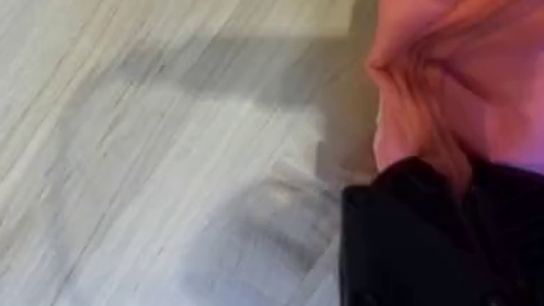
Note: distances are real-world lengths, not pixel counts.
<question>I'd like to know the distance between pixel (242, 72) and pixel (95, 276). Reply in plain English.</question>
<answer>They're about 4.8 inches apart.</answer>
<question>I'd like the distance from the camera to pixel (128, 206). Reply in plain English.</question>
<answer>I'd estimate 10.3 inches.</answer>
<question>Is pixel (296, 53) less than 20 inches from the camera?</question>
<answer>yes</answer>
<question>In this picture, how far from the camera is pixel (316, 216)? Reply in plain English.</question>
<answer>Around 10.1 inches.</answer>
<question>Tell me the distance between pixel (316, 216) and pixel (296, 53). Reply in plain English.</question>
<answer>Looks like 3.2 inches.</answer>
